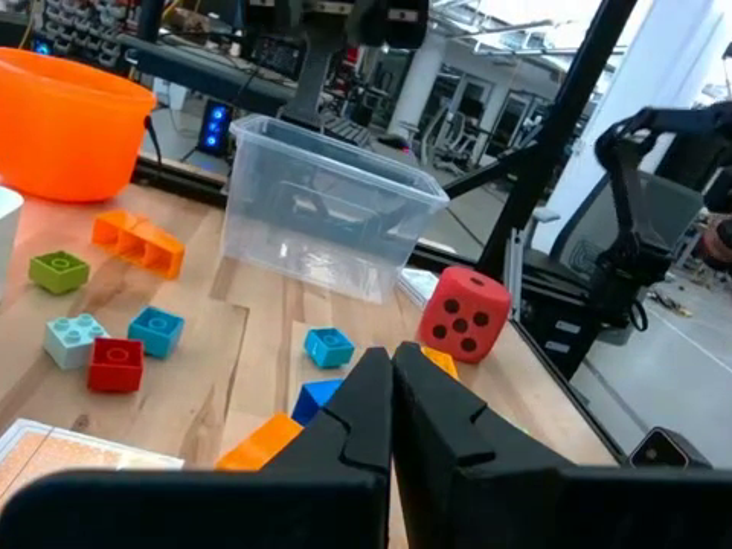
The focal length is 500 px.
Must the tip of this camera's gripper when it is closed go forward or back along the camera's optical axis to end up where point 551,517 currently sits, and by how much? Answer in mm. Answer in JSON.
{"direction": "back", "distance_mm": 71}

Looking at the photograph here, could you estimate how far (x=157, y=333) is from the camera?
356mm

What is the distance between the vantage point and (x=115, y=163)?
0.558 m

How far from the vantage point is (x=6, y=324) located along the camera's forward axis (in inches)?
13.25

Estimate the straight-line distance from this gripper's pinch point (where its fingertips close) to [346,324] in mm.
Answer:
424

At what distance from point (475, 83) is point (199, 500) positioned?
524.8cm

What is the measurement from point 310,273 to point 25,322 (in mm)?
296

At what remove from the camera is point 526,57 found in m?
4.752

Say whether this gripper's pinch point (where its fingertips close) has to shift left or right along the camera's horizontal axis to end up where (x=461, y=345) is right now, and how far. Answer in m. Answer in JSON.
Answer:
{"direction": "right", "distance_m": 0.098}

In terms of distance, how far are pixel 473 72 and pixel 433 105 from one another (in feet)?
1.559

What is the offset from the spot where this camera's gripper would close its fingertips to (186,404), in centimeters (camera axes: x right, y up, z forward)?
(-12.8, -7.0, 22.4)

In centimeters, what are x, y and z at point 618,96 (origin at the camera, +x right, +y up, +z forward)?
(167.6, 118.4, 337.5)

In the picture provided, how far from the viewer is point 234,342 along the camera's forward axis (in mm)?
421

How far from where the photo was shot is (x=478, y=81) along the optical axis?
4822 millimetres

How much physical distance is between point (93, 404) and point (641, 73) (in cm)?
386.4

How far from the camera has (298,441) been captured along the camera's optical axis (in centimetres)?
6.3

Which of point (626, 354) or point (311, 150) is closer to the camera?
point (311, 150)

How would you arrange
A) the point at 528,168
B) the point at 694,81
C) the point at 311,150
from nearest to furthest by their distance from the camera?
the point at 311,150, the point at 528,168, the point at 694,81

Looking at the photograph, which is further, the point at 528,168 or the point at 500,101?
the point at 500,101

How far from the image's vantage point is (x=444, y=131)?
4.896 meters

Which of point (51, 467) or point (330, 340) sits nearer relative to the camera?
point (51, 467)

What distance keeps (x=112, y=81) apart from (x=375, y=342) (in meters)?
0.483

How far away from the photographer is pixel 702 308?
4996 millimetres

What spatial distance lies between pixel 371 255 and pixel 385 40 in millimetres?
225

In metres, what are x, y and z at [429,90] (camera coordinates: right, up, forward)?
(0.585, 1.724, 4.685)

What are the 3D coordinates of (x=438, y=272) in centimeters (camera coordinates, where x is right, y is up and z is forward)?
(11.7, 0.3, 81.6)

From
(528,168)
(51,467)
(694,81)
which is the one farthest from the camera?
(694,81)
